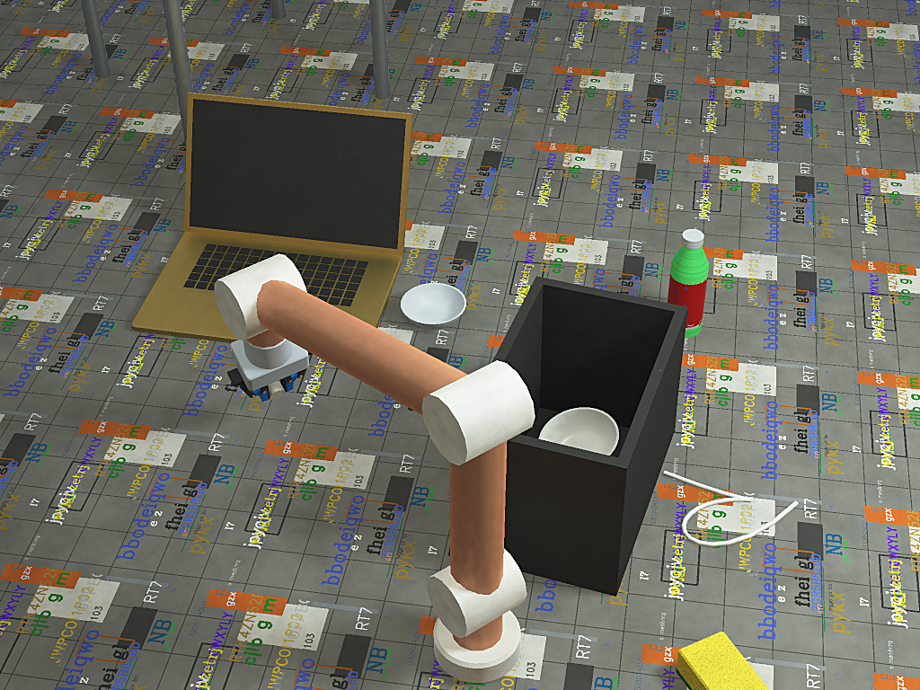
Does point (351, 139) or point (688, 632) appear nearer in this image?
point (688, 632)

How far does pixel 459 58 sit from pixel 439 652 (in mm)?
1408

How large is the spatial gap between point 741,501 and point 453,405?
0.615 metres

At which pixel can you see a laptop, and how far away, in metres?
(287, 205), 2.273 metres

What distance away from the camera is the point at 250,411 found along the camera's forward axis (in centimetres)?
201.0

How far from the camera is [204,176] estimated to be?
7.504 ft

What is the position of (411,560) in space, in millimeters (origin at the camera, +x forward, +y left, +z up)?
(1801, 60, -268)

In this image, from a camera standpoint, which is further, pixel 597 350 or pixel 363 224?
pixel 363 224

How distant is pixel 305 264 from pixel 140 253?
272mm

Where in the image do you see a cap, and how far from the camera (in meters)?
(276,390), 1.906 meters

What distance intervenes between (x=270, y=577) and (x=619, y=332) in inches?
21.23

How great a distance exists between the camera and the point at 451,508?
4.986 feet

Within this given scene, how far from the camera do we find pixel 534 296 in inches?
72.59

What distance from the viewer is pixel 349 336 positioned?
5.089ft

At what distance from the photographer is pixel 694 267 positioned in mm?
2037

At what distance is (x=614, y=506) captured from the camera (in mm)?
1653

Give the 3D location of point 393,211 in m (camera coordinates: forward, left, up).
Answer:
(2.243, 0.104, 0.207)

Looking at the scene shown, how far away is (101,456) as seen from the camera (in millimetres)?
1947

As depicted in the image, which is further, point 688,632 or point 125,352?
point 125,352
